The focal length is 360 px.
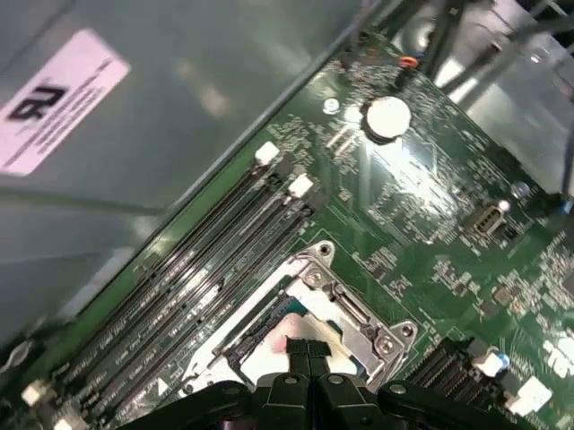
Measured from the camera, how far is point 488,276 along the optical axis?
0.570 feet

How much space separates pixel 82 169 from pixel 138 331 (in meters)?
0.112

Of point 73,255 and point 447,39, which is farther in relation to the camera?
point 447,39

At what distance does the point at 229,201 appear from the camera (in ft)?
0.564

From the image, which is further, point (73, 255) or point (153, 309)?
point (153, 309)

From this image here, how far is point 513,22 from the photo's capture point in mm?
188

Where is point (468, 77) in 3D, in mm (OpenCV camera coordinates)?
(99, -77, 191)

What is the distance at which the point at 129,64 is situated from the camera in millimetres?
70

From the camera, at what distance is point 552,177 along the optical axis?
0.615 ft

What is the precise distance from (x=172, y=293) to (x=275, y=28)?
125mm

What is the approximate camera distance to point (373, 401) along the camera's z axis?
9.8 centimetres

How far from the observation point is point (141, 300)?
0.172 metres

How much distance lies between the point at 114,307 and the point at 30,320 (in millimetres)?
36

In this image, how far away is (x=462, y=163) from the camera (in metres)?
0.175

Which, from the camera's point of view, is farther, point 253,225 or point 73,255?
point 253,225

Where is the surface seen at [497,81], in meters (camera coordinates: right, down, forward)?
(0.114, -0.075, 0.190)

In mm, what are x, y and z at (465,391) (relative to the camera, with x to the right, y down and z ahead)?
(85, 81, 166)

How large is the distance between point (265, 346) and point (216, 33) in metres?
0.131

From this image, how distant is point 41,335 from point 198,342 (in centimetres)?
7.2

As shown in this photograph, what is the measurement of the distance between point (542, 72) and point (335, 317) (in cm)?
17.0

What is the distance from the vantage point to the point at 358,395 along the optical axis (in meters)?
0.102

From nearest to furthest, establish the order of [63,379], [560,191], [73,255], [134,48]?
[134,48]
[73,255]
[63,379]
[560,191]

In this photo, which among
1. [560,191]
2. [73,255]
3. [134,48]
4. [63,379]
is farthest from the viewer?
[560,191]
